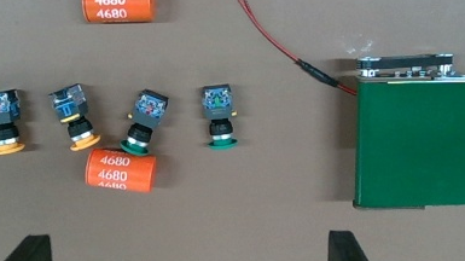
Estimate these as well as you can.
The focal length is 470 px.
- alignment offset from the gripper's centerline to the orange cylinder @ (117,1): left by 11.2 cm, up by 10.4 cm
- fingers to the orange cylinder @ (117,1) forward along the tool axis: 39.1 cm
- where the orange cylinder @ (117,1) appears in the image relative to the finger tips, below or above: above
